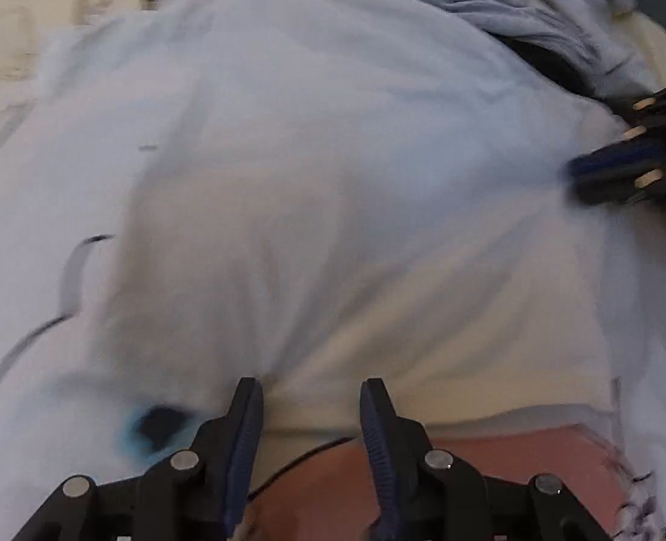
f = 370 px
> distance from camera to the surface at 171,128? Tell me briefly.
Around 15 centimetres.
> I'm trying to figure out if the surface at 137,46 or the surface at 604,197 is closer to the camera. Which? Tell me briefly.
The surface at 604,197, it seems.
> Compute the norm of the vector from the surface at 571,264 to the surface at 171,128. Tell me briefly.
roughly 20 centimetres
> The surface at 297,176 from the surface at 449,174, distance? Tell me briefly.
About 7 centimetres apart.
